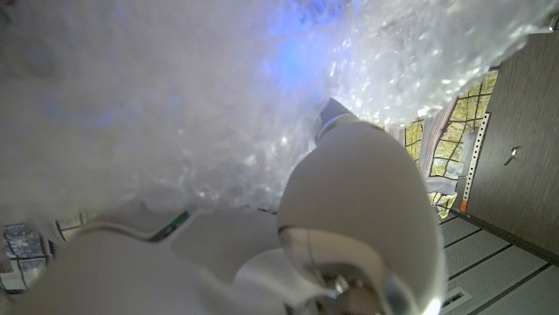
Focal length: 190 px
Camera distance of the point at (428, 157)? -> I'd say 79.7 cm.
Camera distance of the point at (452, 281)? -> I'd say 135.2 cm.
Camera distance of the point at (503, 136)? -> I'd say 149.4 cm.
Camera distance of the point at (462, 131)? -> I'd say 77.0 cm.
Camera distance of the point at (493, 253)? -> I'd say 147.1 cm.
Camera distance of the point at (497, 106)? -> I'd say 149.1 cm.
